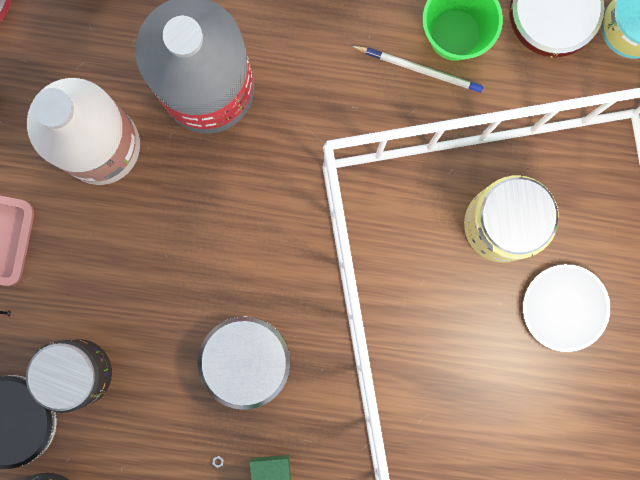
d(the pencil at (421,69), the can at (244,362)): 0.32m
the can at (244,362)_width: 0.08m
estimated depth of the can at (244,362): 1.63m
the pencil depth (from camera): 1.67m
